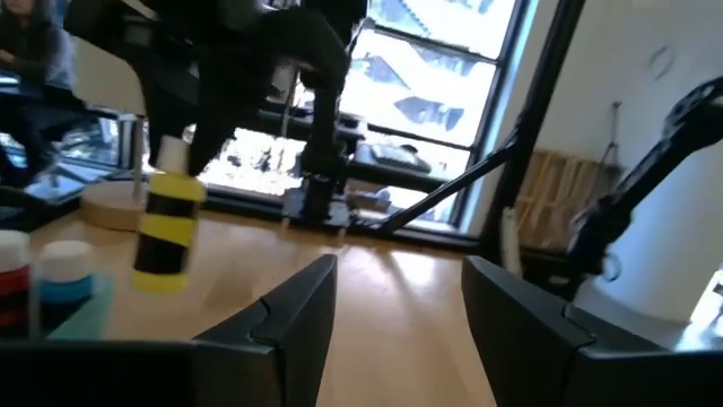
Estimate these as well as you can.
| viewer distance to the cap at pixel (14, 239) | 0.26 m |
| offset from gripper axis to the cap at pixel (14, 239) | Left by 0.26 m / down by 0.06 m |
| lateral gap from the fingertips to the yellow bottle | Left by 0.13 m |
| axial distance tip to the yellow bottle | 0.12 m |
